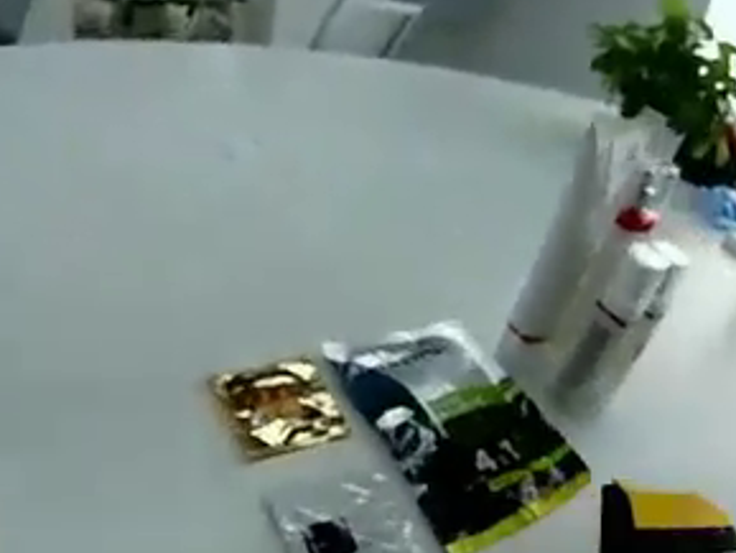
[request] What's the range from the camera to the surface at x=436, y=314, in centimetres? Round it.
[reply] 41 centimetres
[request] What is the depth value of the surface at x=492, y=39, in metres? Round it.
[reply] 2.86 metres
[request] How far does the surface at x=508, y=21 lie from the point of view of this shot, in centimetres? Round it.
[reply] 275 centimetres
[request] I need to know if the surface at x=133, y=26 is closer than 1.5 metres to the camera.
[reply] no
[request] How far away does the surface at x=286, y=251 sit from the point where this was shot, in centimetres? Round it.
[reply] 43 centimetres
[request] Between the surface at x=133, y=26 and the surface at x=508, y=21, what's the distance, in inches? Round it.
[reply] 103 inches
